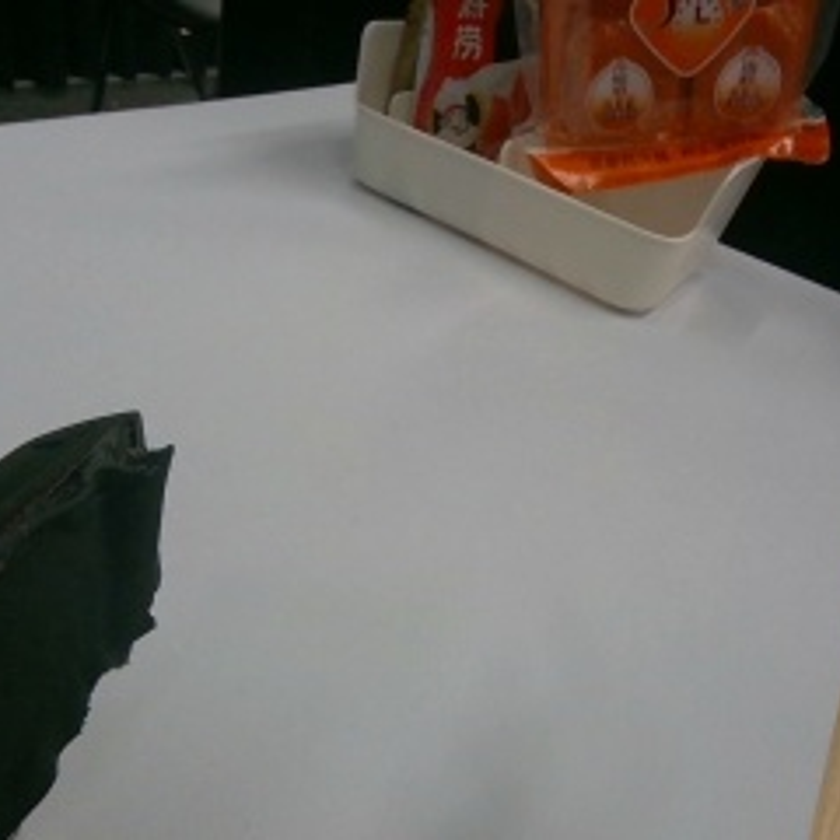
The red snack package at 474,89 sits 44 centimeters from the camera.
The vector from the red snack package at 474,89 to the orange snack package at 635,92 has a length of 10 centimeters.
